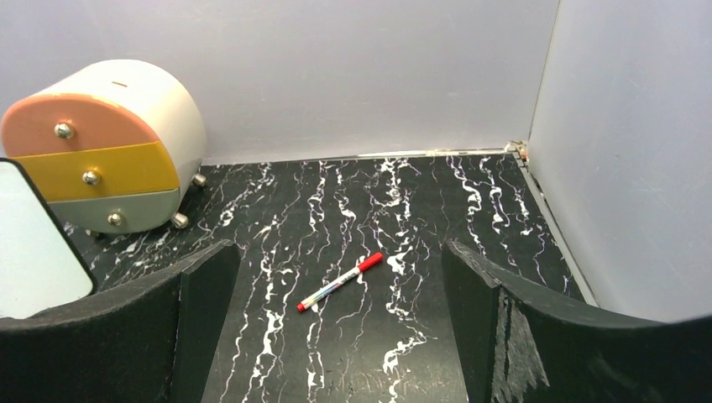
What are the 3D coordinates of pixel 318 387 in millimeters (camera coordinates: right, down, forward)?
(-42, 200, 398)

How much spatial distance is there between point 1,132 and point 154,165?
196 millimetres

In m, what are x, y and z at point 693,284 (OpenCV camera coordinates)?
(0.302, 0.070, 0.322)

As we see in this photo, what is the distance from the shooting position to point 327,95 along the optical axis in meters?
0.717

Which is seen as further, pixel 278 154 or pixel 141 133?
pixel 278 154

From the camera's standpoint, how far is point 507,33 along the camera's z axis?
0.627m

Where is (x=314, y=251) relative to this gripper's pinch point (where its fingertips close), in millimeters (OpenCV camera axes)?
(-57, 53, 412)

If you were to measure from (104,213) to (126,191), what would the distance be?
6.4 centimetres

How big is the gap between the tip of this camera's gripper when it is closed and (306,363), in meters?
0.323

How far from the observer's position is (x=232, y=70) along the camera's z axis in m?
0.697

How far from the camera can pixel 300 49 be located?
0.665 metres

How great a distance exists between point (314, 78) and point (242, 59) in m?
0.139

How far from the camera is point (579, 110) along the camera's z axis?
522 millimetres

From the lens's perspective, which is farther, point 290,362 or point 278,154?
point 278,154

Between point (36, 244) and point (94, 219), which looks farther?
point (94, 219)

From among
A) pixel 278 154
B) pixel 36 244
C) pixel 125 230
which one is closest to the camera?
pixel 36 244

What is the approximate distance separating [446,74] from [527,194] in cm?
26.5

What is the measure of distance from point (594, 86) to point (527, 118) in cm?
23.9

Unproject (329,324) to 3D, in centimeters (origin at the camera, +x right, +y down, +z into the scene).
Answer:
(-3.4, 15.0, 45.9)

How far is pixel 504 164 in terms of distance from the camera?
0.701 meters

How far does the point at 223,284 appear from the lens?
132 mm

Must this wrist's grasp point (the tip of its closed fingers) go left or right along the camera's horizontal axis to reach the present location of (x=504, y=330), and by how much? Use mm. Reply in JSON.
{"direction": "right", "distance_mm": 44}

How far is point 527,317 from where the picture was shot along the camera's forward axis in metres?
0.077

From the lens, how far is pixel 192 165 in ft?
2.028

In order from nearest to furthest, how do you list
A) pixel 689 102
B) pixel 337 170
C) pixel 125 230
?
pixel 689 102 → pixel 125 230 → pixel 337 170

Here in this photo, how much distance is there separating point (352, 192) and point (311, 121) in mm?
190

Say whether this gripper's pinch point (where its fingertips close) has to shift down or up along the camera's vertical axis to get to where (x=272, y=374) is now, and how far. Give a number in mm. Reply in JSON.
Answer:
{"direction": "down", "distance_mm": 175}
